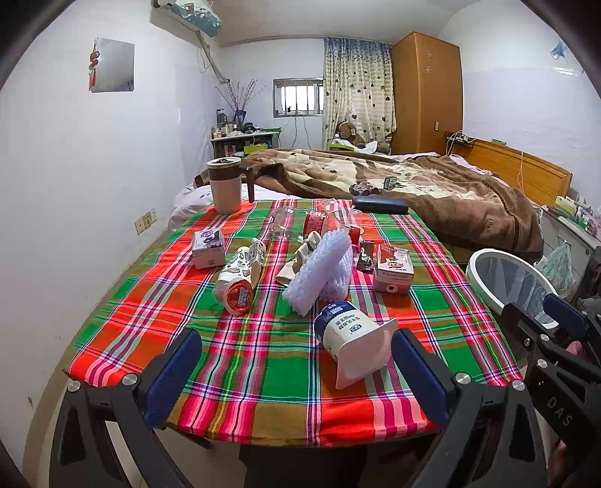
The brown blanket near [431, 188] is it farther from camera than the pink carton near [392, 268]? Yes
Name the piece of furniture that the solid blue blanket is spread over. The bed, but the blanket is brown and beige patterned.
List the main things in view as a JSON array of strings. ["plaid tablecloth", "paper cups", "small cartons", "bubble wrap", "lidded tumbler", "dark case", "bed", "brown blanket", "wardrobe", "curtain", "window", "trash bin", "robot grippers"]
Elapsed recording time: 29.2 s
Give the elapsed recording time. 29.2 s
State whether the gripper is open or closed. Open
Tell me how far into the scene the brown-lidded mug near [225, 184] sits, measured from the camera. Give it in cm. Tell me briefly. About 51.3 cm from the camera.
